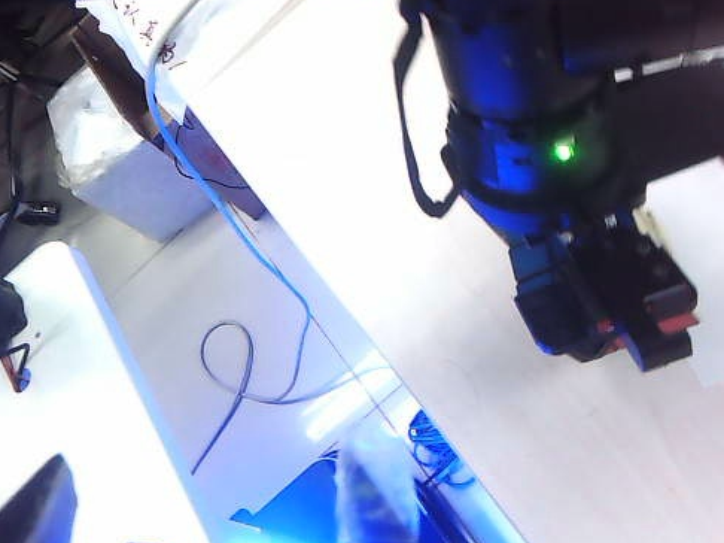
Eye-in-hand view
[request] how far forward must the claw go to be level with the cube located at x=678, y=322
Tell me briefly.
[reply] Something like 12.0 centimeters.
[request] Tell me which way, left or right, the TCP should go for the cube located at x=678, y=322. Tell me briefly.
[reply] right
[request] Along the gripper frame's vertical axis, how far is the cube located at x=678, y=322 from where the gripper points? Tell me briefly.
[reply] Go 7.9 centimeters down.
